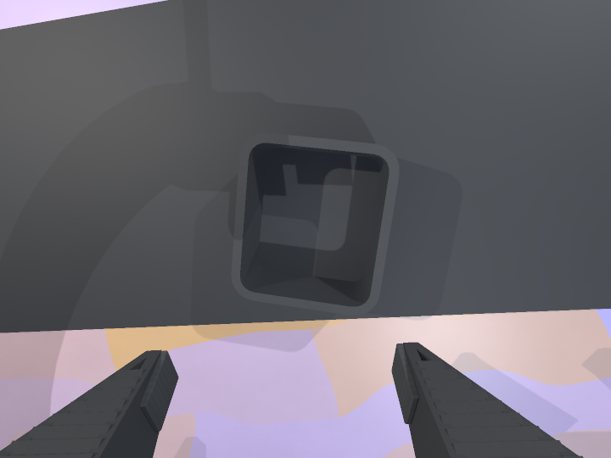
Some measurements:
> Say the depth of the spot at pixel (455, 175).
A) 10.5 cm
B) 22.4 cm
B) 22.4 cm
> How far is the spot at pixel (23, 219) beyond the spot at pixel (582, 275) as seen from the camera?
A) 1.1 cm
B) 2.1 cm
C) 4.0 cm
C) 4.0 cm
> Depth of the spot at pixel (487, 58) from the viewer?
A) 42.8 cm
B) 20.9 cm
B) 20.9 cm
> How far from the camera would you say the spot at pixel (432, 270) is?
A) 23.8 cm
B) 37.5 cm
A) 23.8 cm
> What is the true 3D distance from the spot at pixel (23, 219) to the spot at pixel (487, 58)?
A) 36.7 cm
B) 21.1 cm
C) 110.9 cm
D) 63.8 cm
A) 36.7 cm
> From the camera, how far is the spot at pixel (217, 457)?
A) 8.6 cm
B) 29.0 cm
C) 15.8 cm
B) 29.0 cm
